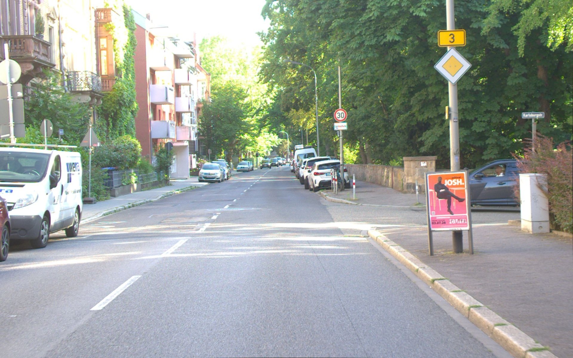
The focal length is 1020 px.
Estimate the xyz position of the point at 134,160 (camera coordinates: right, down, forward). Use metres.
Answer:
(-7.51, -0.74, 51.11)

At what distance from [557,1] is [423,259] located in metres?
17.0

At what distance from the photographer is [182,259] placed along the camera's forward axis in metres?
15.7

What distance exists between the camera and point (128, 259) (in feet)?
52.8

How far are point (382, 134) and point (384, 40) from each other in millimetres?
26315

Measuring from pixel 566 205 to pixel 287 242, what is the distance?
5437 mm

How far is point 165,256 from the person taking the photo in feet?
54.0

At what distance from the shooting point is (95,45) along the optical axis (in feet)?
182

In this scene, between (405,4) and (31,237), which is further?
(405,4)

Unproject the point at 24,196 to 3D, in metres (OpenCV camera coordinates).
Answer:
(-4.92, 0.39, 19.29)

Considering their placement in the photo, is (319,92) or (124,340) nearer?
(124,340)

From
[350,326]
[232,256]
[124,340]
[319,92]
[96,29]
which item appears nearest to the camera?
[124,340]

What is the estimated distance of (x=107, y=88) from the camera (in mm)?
52016

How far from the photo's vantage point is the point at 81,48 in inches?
2015

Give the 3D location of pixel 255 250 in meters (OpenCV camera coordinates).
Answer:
(-0.50, 1.29, 17.66)

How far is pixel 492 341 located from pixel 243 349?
2261 mm

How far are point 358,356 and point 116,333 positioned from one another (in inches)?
91.0

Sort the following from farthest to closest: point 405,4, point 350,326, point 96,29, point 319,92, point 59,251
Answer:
point 319,92 → point 96,29 → point 405,4 → point 59,251 → point 350,326

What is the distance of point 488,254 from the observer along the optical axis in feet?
51.3

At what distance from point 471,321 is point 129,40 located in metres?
50.0

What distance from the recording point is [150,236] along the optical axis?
851 inches

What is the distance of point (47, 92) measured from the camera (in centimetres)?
3946

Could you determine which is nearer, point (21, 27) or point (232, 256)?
point (232, 256)
